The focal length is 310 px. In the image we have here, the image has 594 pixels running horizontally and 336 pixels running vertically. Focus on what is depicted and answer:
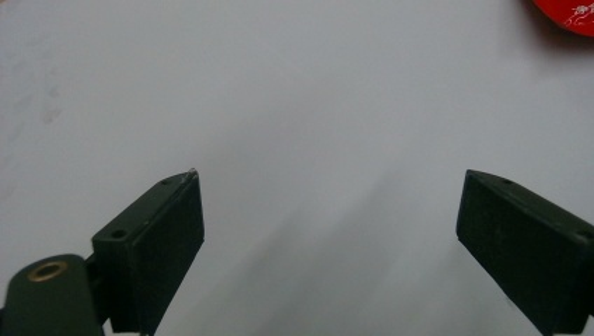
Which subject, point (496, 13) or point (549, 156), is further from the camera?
point (496, 13)

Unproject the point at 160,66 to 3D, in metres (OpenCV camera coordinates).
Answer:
(-0.094, -0.069, 0.207)

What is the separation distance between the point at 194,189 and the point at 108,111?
0.143 m

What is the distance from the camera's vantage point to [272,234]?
13.9cm

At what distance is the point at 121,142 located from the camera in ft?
0.588

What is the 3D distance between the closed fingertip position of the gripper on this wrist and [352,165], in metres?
0.042

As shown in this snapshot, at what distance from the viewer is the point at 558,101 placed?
0.150 metres

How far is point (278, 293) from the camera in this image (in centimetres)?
12.7

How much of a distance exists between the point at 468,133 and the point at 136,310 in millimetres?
153

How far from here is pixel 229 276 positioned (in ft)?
0.436

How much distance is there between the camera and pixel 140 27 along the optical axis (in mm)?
232

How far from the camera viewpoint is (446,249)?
12.5 cm

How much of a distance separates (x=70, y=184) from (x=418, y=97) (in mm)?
198

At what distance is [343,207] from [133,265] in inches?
3.76

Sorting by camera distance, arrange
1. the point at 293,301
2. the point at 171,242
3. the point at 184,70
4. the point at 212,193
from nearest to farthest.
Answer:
the point at 171,242, the point at 293,301, the point at 212,193, the point at 184,70

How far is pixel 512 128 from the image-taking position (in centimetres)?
14.7

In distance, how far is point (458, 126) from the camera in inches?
5.97

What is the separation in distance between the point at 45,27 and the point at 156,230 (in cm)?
28.4

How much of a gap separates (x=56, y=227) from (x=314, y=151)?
5.51 inches

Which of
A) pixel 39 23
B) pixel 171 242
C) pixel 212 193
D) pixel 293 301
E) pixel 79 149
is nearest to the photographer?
pixel 171 242

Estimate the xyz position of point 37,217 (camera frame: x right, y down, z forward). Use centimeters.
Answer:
(-14.0, 2.7, 16.2)

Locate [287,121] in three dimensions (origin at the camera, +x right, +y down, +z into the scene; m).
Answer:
(-0.005, -0.026, 0.169)

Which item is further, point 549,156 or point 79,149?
point 79,149

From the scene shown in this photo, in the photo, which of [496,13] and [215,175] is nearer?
[215,175]

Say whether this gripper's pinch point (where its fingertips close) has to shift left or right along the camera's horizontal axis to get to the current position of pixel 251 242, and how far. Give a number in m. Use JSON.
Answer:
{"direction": "left", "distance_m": 0.031}

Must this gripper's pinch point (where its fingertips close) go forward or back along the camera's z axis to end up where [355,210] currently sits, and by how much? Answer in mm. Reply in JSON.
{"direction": "forward", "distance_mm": 26}

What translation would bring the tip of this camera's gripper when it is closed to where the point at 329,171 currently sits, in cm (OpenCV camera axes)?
(0.6, -0.6, 3.7)
